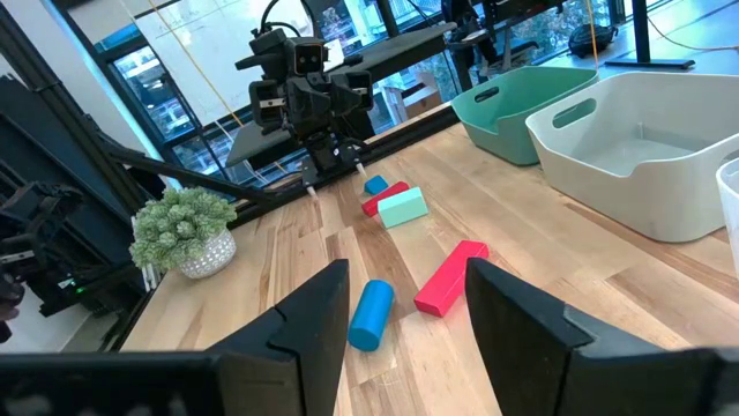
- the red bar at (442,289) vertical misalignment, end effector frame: down: 0.133 metres
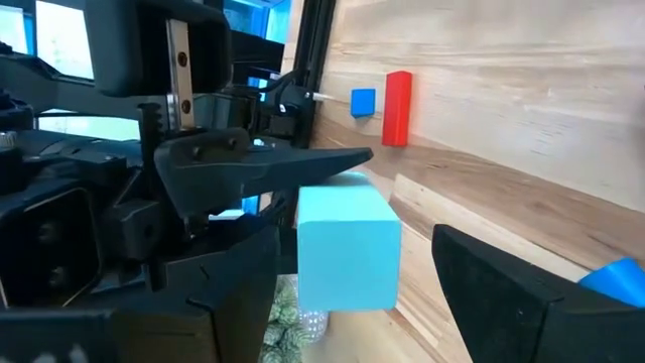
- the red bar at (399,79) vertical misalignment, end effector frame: up: 0.038 metres
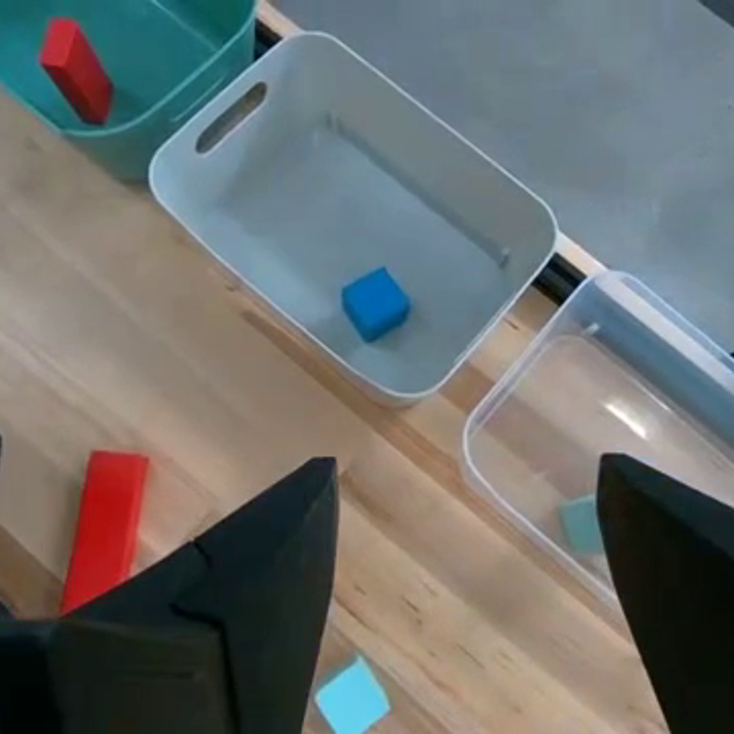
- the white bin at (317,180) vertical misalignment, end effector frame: up: 0.019 metres
